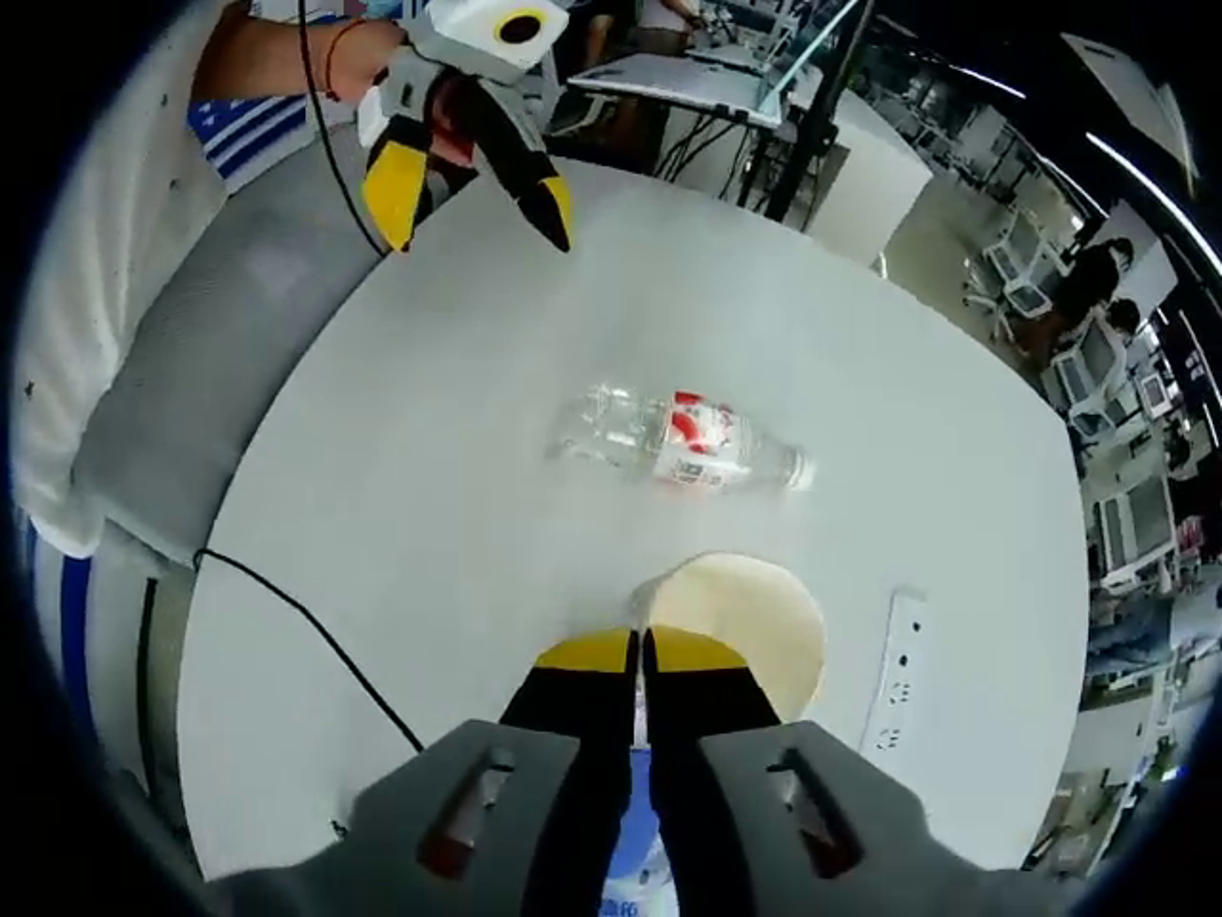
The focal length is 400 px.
Query: The bottle is fixed in place; which horizontal direction should the power strip be shifted to reach it?
Result: Left
Query: With an aperture of 100 millimeters, is the gripper too narrow for the bottle?
Result: No
Query: With respect to the image's vertical axis, is the power strip displaced down or up from the bottle?
Result: Down
